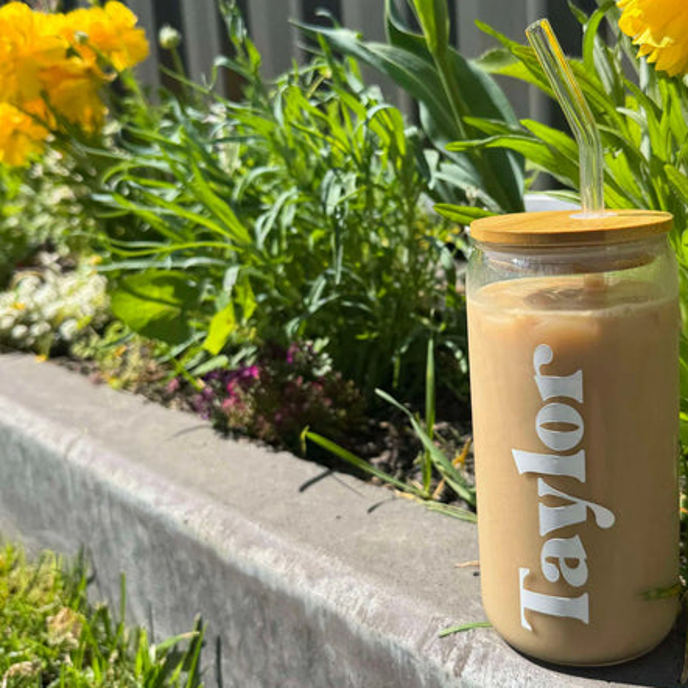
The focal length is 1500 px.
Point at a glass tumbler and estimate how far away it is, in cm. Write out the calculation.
Pixel: (576, 431)
Edges: (567, 210), (582, 665)
Size in the image = √((582 − 567)² + (665 − 210)²) = 455 px
Actual size ≈ 14.5 cm
Distance = focal length × actual size ÷ size in the image = 1500 × 14.5 ÷ 455 = 47.8 cm
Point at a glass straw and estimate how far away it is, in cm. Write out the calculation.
Pixel: (572, 114)
Edges: (542, 19), (604, 210)
Size in the image = √((604 − 542)² + (210 − 19)²) = 201 px
Actual size ≈ 6.5 cm
Distance = focal length × actual size ÷ size in the image = 1500 × 6.5 ÷ 201 = 48.5 cm
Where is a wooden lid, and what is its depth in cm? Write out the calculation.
Pixel: (568, 228)
Edges: (470, 232), (673, 221)
Size in the image = √((673 − 470)² + (232 − 221)²) = 203 px
Actual size ≈ 6.3 cm
Distance = focal length × actual size ÷ size in the image = 1500 × 6.3 ÷ 203 = 46.6 cm
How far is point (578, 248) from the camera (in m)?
0.460
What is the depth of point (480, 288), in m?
0.488
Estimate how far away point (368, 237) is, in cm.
76.8
